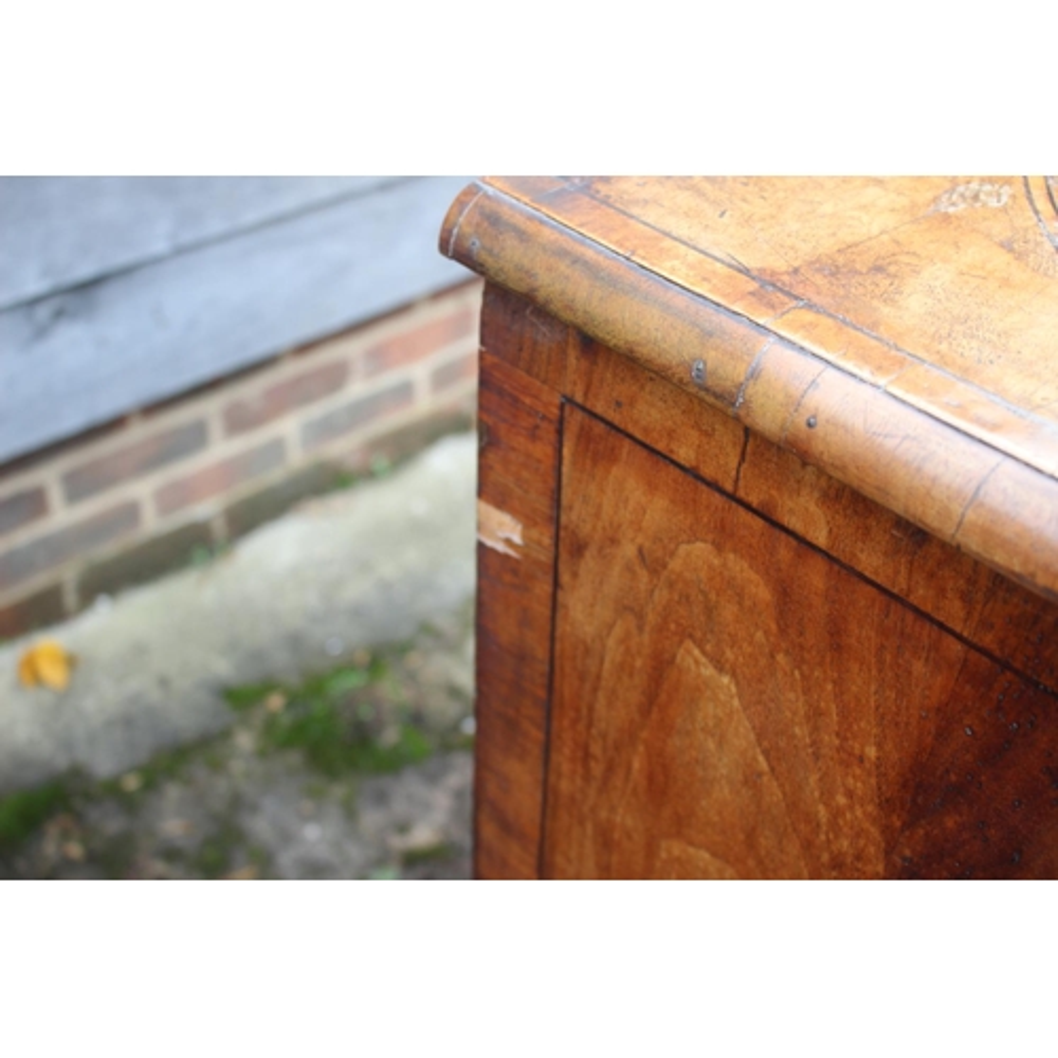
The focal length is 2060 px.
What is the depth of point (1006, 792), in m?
1.444
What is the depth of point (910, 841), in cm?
150.0
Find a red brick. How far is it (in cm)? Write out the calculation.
Pixel: (134, 460)
Edges: (64, 489), (204, 430)
Span in the image = √((204 − 64)² + (489 − 430)²) = 152 px
Physical span ≈ 19.0 cm
Depth = focal length × physical span / span in the image = 2060 × 19.0 / 152 = 257.5 cm
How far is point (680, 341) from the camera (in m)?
1.441
